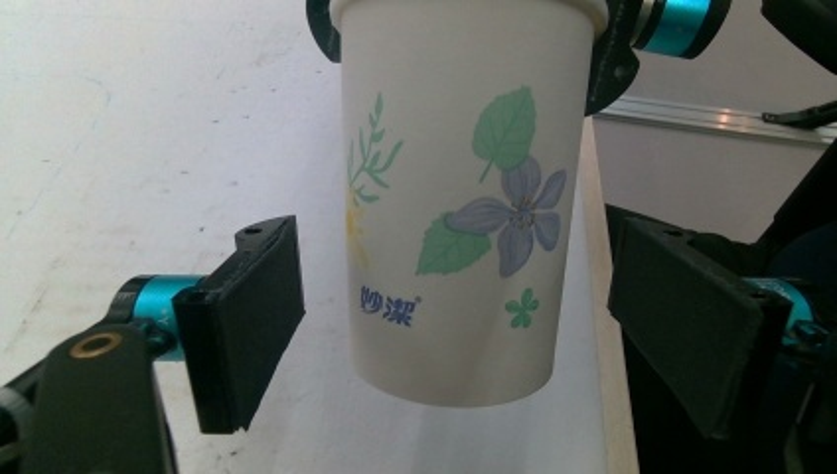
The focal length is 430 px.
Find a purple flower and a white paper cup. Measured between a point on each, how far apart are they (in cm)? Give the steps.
Purple flower: pixel (530, 222), depth ≈ 8.8 cm
White paper cup: pixel (466, 70), depth ≈ 7.9 cm
Difference in the image plane ≈ 3.1 cm
Depth difference = 8.8 - 7.9 = 0.9 cm
Total distance = sqrt(difference in the image plane^2 + depth difference^2) = sqrt(3.1^2 + 0.9^2) = 3.2 cm
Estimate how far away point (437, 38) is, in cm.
7.8
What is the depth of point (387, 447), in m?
0.17
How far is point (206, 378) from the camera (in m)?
0.07
